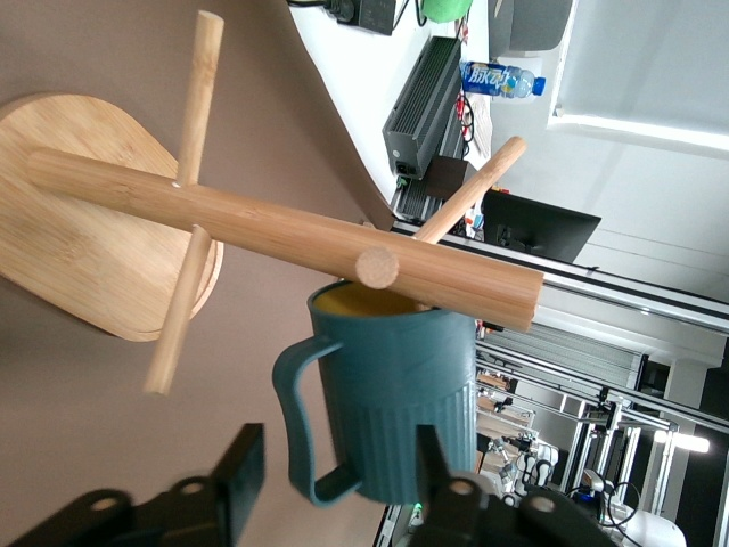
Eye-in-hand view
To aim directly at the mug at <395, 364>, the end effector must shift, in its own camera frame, up.
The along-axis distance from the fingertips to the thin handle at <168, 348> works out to two centimetres.
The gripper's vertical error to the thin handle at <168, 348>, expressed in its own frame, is three centimetres up.
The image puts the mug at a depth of eighteen centimetres.
